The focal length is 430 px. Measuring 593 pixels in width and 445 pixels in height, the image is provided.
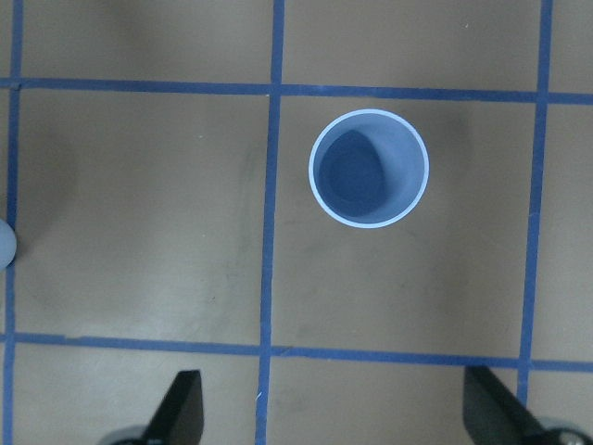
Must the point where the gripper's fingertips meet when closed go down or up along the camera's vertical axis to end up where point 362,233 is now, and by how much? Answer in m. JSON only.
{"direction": "up", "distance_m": 0.048}

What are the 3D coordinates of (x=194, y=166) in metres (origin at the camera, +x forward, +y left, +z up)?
(0.391, 0.099, 0.049)

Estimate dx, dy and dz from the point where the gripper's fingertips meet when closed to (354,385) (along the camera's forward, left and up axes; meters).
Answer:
(0.237, -0.038, -0.093)

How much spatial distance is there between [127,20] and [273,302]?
0.948 feet

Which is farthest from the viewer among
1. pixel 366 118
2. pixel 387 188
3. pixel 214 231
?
pixel 214 231

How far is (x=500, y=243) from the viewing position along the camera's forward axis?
38.5 centimetres

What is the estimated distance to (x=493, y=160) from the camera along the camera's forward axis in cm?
38.1

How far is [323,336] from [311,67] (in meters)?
0.24

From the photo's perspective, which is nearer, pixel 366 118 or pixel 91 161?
pixel 366 118

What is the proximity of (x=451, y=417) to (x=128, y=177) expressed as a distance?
371 millimetres

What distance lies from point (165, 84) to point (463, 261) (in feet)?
1.03

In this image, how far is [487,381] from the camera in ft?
0.43

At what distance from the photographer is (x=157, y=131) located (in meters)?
0.39

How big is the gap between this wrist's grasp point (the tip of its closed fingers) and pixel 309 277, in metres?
0.23

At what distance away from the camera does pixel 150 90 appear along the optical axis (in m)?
0.39

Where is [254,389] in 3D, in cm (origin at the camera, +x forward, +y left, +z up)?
(40.0, 4.5, -15.9)

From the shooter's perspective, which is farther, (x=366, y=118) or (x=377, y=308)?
(x=377, y=308)

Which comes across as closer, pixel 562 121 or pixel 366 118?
pixel 366 118

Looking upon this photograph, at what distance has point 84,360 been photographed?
40.5cm

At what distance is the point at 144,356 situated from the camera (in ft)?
1.32

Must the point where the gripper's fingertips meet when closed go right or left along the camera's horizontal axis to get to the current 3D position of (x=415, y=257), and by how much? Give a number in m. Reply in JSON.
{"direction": "right", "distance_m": 0.092}

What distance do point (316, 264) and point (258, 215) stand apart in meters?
0.07

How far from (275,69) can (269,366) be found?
272 millimetres

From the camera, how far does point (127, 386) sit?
405 mm

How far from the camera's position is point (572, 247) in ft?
1.25

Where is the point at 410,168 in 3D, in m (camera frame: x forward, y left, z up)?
(0.313, -0.079, 0.038)

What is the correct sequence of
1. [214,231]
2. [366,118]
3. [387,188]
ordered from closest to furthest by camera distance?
[366,118] → [387,188] → [214,231]
